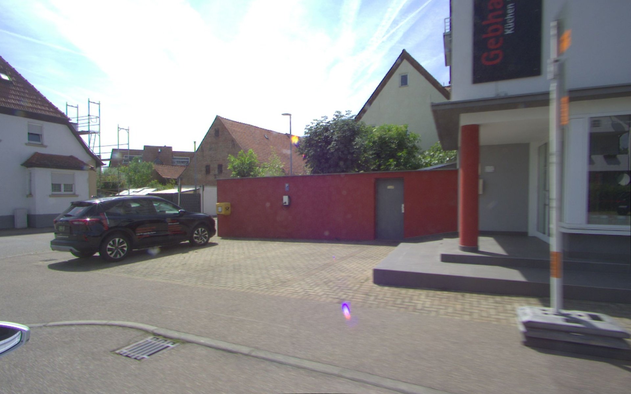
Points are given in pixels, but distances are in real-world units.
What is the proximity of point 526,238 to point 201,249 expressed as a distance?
8.97 m

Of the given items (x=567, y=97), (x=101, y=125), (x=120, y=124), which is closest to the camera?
(x=567, y=97)

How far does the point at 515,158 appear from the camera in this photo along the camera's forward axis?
819cm

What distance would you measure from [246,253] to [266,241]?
95.2 inches

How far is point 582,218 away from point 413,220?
15.1 ft

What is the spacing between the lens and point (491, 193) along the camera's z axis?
8429 mm

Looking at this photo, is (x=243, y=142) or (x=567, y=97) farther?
(x=243, y=142)

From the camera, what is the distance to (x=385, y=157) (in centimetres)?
1682

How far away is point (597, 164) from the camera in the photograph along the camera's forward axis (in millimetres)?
9726

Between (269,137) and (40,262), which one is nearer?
(40,262)

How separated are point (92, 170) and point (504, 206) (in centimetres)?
2392

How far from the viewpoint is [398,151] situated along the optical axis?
16580 millimetres

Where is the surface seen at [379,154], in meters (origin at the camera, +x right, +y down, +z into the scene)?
(3.36, -2.43, 16.94)

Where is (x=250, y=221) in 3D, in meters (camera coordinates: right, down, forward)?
(-2.62, 0.71, 12.89)

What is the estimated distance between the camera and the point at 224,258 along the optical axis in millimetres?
8336

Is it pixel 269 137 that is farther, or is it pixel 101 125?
pixel 269 137

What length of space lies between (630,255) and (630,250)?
9cm

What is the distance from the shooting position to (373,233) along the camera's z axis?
33.6 ft

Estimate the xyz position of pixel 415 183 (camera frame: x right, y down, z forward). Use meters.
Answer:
(2.95, -0.56, 9.54)

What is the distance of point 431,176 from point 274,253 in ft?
16.2

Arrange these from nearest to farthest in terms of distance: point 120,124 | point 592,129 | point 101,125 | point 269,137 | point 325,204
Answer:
point 592,129
point 325,204
point 120,124
point 101,125
point 269,137

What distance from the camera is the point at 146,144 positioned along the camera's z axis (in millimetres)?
79376

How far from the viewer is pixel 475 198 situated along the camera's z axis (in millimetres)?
5953
